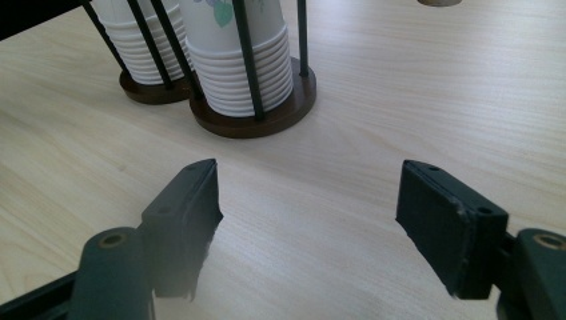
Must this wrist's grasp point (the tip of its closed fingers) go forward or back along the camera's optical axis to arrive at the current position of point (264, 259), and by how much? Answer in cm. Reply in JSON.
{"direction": "forward", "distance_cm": 4.3}

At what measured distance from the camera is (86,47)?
0.371 metres

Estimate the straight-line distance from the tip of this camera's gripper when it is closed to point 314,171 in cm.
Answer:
8.0

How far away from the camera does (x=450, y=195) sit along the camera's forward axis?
74 mm

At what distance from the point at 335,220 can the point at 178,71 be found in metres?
0.193

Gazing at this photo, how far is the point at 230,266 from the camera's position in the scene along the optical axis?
0.155m

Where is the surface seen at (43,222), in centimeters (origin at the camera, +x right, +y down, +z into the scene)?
(-15.7, 4.1, 18.9)

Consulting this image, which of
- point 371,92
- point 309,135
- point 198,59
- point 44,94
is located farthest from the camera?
point 44,94

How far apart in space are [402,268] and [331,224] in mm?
42

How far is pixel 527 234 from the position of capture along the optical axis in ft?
0.208

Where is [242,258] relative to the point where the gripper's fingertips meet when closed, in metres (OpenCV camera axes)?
(-0.031, 0.047, 0.045)

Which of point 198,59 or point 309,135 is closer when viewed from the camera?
point 198,59

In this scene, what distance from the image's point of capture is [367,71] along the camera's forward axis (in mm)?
260

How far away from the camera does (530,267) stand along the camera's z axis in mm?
56

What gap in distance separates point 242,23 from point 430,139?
14.3 centimetres

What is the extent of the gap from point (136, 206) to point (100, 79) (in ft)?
0.637

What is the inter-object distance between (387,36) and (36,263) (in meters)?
0.340

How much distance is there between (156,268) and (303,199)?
4.59 inches

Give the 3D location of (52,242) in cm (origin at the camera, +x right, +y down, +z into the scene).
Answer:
(-14.3, 5.1, 17.9)

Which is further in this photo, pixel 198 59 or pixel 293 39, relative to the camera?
pixel 293 39

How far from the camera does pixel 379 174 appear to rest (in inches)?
7.23

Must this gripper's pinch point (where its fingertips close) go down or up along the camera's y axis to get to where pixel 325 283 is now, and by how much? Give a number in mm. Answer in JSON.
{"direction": "down", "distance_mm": 55}

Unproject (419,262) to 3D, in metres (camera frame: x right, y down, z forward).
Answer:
(0.069, 0.051, 0.145)

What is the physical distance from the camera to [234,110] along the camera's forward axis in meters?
0.213

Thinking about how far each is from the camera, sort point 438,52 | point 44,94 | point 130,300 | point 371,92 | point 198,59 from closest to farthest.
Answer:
point 130,300, point 198,59, point 371,92, point 438,52, point 44,94

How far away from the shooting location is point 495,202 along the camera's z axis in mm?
161

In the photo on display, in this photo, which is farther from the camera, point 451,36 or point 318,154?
point 451,36
